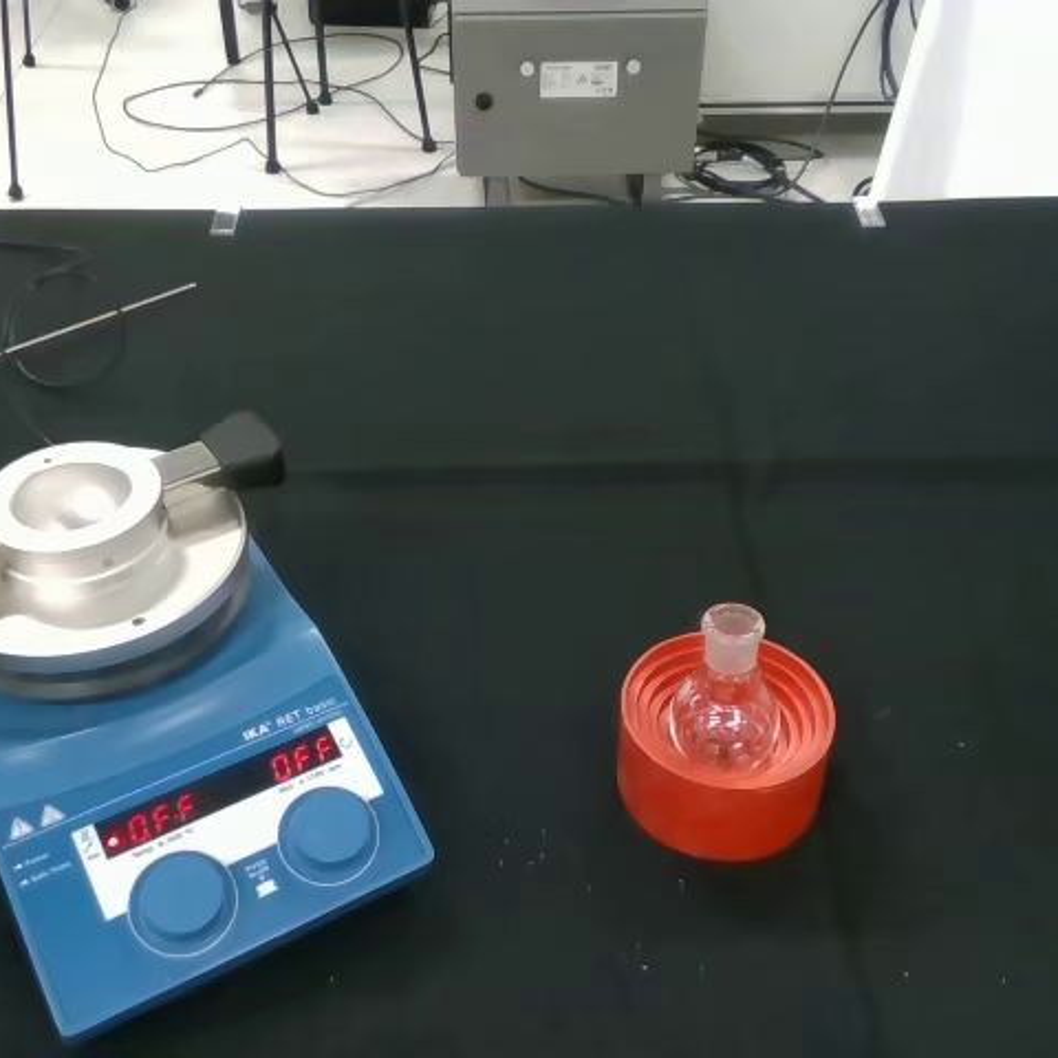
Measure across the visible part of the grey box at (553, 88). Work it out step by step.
True size ≈ 42.3 cm
Edge pixels: (455, 88), (699, 88)
Size in the image = 699 − 455 = 244 px
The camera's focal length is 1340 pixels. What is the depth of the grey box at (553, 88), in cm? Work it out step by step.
Depth = focal length × true size / size in the image = 1340 × 42.3 / 244 = 232.3 cm
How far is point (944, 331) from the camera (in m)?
0.925
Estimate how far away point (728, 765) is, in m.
0.589
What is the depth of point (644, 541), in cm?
75.4
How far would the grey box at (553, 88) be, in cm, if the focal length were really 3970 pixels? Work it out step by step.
Depth = focal length × true size / size in the image = 3970 × 42.3 / 244 = 688.2 cm
